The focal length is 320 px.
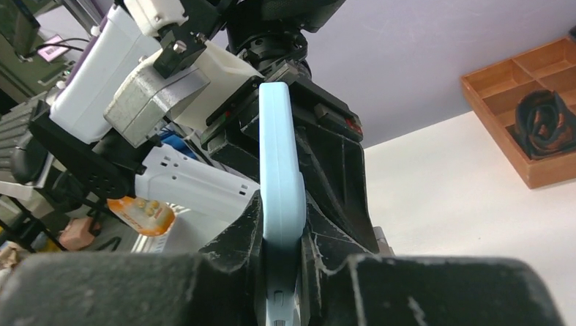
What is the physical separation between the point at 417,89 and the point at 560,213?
330 millimetres

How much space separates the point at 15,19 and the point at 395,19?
603 millimetres

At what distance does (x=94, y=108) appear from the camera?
317 mm

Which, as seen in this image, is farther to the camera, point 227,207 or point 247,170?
point 227,207

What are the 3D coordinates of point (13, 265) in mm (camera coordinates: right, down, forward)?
(-2022, 754, 2314)

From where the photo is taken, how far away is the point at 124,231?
252.9cm

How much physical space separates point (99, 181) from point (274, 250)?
35.8cm

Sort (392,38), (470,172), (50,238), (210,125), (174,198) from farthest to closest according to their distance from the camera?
(50,238) → (392,38) → (470,172) → (174,198) → (210,125)

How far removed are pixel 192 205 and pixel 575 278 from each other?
1.471 ft

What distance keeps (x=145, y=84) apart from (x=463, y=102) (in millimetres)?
647

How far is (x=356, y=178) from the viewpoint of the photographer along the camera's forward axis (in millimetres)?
225

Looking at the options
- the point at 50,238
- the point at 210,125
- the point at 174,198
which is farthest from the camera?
the point at 50,238

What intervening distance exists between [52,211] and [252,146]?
3261 mm

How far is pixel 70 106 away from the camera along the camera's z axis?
0.319m

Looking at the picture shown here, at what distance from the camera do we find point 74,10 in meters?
0.548

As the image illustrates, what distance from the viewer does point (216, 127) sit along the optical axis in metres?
0.193

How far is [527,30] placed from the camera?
55.0 cm

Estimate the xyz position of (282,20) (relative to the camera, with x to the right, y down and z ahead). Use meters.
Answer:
(-0.004, -0.105, 0.231)

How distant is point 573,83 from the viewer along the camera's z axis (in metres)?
0.505

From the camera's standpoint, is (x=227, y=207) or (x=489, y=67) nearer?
(x=227, y=207)

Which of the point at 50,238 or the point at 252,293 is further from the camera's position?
the point at 50,238

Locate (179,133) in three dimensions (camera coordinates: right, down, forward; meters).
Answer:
(-0.233, -0.063, 0.678)

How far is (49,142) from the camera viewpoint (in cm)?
34.3
